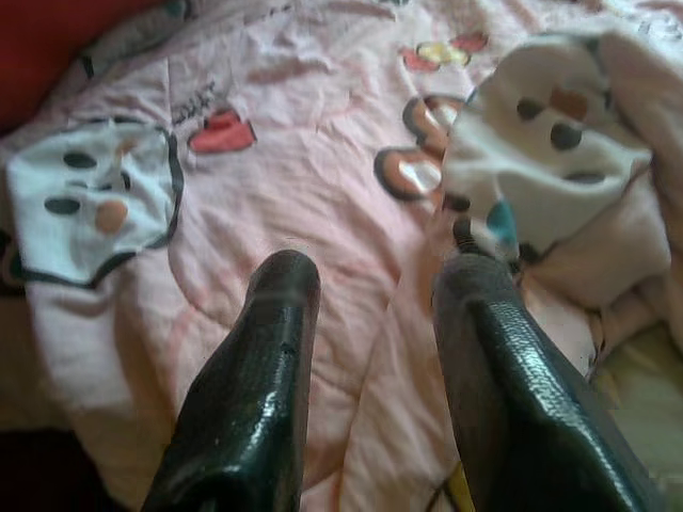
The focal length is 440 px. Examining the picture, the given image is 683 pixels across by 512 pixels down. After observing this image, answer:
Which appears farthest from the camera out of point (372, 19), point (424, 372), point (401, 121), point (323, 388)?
point (372, 19)

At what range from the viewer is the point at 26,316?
307 mm

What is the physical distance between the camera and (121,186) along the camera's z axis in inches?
14.24

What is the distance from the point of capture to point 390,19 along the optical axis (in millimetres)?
595

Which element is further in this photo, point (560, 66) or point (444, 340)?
point (560, 66)

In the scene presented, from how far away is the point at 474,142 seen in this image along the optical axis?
0.282 meters

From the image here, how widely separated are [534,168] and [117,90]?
41.3 cm

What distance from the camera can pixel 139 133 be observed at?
0.408 metres

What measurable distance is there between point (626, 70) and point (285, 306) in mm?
299

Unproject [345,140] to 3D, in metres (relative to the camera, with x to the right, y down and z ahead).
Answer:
(0.001, -0.116, 0.422)

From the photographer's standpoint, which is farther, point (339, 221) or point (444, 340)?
point (339, 221)

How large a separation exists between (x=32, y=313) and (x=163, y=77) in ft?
0.937

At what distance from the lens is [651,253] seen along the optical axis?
253mm

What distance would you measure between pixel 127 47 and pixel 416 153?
45.3cm

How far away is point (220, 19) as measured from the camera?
599mm

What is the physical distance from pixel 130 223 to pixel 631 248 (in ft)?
1.140

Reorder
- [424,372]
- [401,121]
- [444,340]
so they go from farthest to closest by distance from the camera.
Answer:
1. [401,121]
2. [424,372]
3. [444,340]

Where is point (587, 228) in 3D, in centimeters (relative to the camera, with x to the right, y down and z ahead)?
(14.4, -1.8, 25.3)

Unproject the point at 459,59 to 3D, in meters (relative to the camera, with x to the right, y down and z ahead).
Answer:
(0.142, -0.247, 0.528)

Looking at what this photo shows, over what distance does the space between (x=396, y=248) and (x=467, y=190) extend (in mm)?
78

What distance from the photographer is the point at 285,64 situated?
494 mm

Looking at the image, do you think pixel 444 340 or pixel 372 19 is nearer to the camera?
pixel 444 340

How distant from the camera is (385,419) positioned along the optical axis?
9.00 inches
